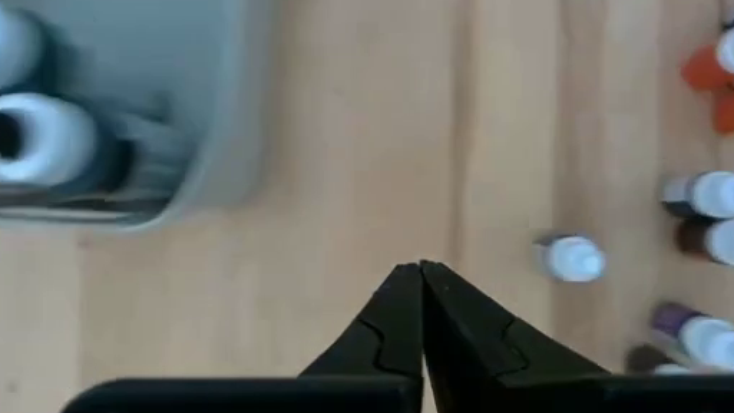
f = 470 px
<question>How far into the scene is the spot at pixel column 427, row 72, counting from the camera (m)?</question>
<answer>Roughly 0.222 meters</answer>
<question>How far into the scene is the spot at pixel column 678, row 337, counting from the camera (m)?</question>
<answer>Roughly 0.188 meters</answer>
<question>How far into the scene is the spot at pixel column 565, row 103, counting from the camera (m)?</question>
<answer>Roughly 0.215 meters</answer>
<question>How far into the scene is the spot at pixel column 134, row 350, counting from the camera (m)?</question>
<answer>Roughly 0.237 meters</answer>
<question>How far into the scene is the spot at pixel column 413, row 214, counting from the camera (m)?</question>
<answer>Roughly 0.222 meters</answer>
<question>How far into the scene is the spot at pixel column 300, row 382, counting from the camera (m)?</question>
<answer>Roughly 0.035 meters</answer>
